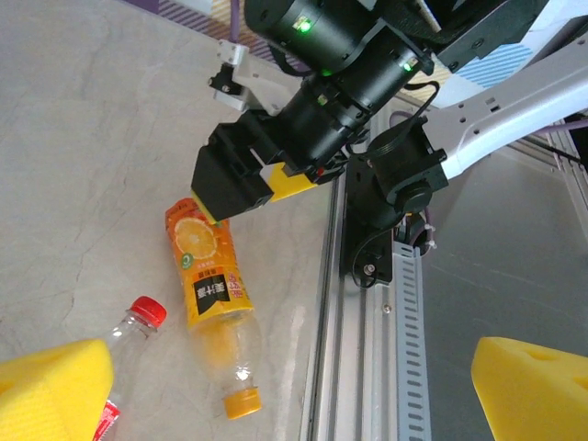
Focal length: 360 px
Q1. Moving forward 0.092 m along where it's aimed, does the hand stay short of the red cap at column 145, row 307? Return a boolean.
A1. True

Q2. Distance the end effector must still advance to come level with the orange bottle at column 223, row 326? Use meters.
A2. About 0.177 m.

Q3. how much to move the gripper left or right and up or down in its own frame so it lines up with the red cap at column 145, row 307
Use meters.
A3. Left 0.121 m / down 0.125 m.

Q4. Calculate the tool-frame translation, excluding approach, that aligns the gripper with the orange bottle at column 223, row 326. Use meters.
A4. Left 0.058 m / down 0.150 m.

